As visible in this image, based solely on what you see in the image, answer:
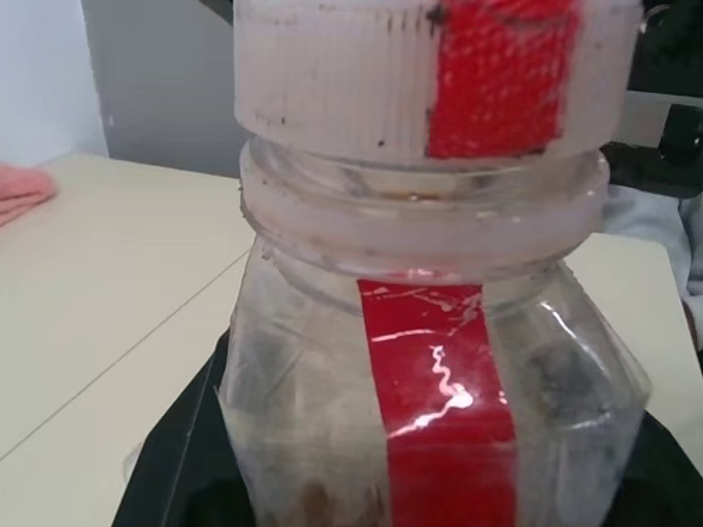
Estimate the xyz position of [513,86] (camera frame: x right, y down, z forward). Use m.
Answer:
(0.017, -0.019, 0.059)

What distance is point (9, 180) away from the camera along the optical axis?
62.6 centimetres

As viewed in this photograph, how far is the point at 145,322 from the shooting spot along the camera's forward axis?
0.429m

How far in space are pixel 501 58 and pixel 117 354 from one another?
0.392 meters

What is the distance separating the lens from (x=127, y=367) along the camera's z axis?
0.382 meters

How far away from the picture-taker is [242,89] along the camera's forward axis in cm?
6.2

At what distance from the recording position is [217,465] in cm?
5.9

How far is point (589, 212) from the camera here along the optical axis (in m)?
0.064

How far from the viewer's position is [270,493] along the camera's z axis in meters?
0.058

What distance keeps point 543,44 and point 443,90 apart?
11mm

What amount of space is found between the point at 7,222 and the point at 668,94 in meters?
0.666

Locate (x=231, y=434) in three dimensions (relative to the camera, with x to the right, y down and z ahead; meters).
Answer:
(-0.013, 0.019, 0.062)

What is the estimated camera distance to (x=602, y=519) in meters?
0.061

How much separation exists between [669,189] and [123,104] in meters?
0.865

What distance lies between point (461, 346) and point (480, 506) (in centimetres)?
1.7

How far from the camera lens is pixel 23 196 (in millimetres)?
628

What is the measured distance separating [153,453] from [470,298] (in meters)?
0.040

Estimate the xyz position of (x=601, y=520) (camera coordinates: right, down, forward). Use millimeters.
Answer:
(28, 29, 62)
